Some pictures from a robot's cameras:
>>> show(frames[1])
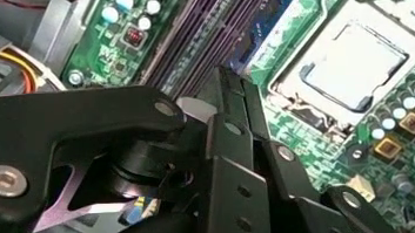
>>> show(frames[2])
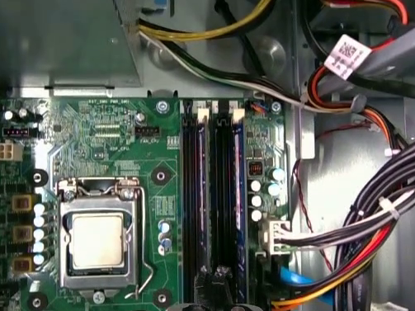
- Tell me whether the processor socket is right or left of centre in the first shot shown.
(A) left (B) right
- B
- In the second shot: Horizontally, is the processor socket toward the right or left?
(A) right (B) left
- B
